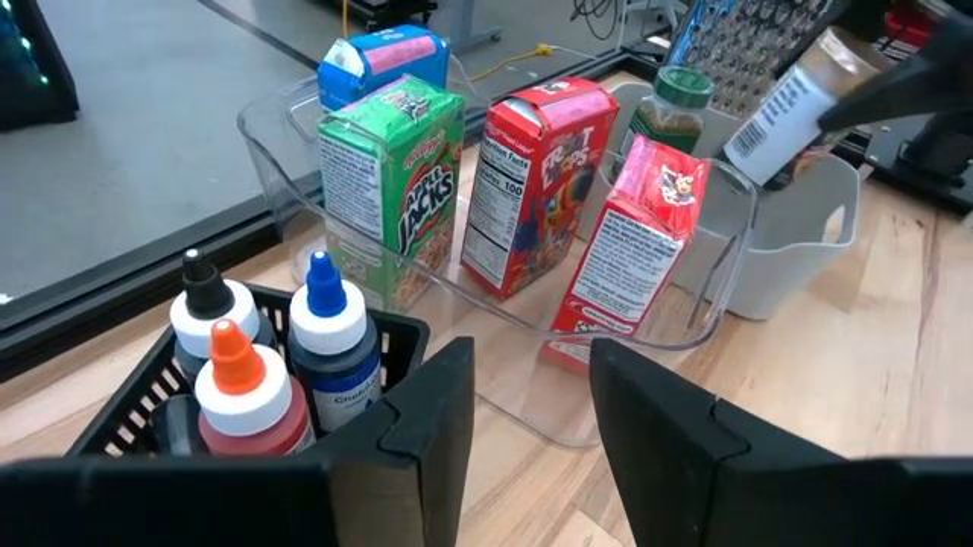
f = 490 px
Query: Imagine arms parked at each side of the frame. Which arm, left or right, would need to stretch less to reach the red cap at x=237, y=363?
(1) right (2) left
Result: 2
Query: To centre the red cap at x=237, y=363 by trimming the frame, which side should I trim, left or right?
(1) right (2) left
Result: 1
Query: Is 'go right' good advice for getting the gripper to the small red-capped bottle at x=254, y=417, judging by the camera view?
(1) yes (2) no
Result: 2
